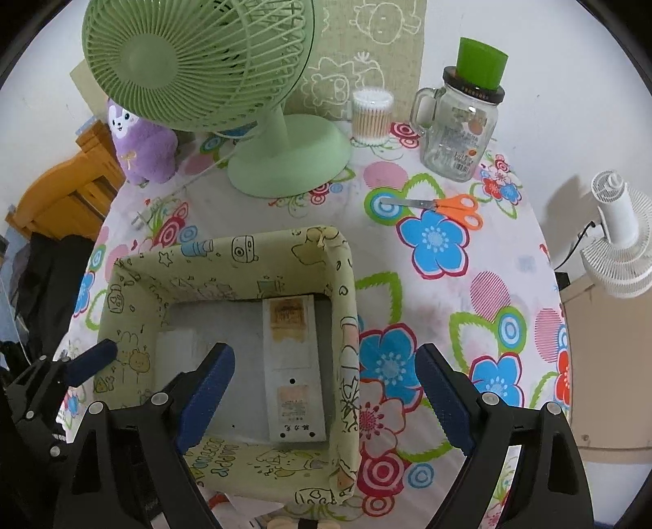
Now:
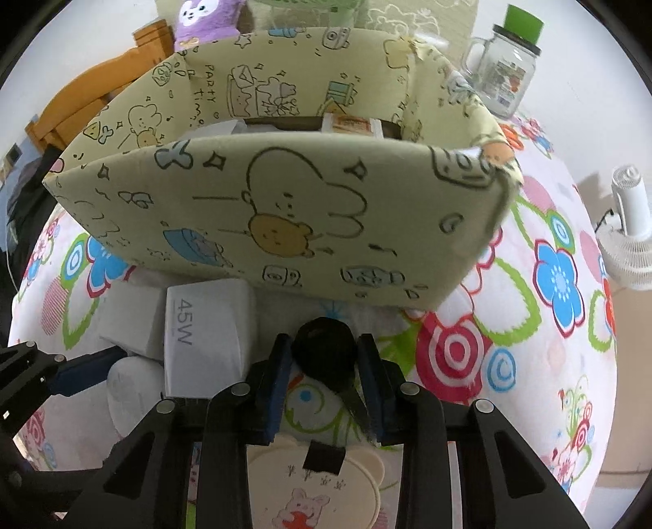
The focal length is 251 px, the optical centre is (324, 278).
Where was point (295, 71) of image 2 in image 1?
[223, 277]
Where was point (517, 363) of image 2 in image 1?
[435, 469]
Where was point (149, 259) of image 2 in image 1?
hidden
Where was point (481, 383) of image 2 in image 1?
[402, 486]
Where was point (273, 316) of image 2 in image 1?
hidden
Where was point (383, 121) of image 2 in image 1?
[316, 294]
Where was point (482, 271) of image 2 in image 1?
[407, 414]
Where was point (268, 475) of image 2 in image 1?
out of view
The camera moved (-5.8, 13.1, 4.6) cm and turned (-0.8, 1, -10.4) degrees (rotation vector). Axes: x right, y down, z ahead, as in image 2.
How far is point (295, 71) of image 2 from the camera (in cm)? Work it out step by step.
Same point in image 1: (223, 277)
Lens distortion: too large to triangulate
Depth by eye ~ 13.3 cm
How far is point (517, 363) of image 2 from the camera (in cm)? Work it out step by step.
Same point in image 1: (435, 469)
Lens distortion: too large to triangulate
Depth by eye ~ 11.8 cm
